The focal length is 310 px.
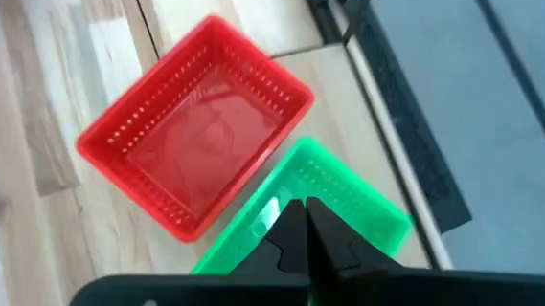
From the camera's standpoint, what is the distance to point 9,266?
29.3 cm

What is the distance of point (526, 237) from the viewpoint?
1.32 meters

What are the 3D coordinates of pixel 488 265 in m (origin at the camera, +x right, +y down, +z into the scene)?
(0.883, 0.461, 1.260)

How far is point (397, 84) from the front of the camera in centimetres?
73.0

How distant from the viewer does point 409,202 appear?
0.36 m

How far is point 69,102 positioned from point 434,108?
4.732ft

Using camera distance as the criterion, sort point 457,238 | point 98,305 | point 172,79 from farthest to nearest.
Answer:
point 457,238, point 172,79, point 98,305

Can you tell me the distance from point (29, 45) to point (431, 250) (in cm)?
50.8

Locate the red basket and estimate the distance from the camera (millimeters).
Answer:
(198,129), 320 millimeters

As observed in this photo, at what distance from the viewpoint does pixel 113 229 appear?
1.034ft

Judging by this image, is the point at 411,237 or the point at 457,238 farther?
the point at 457,238

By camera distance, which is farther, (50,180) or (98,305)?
(50,180)

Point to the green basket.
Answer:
(343, 210)

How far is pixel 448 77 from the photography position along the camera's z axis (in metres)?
1.47

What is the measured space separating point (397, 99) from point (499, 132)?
1.04 meters

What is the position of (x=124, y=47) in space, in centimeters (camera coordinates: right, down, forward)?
(-17.3, -12.4, 36.3)

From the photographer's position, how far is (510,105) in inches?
58.37

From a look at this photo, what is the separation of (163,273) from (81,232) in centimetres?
9.2

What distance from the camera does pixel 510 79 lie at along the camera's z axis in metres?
1.52
